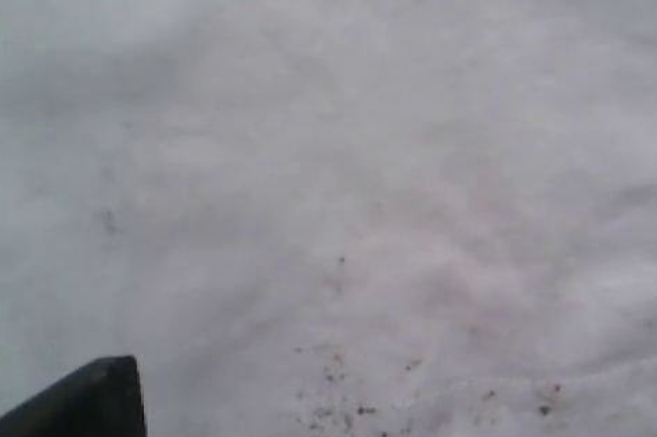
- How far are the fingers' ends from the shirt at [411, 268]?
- 29 millimetres.
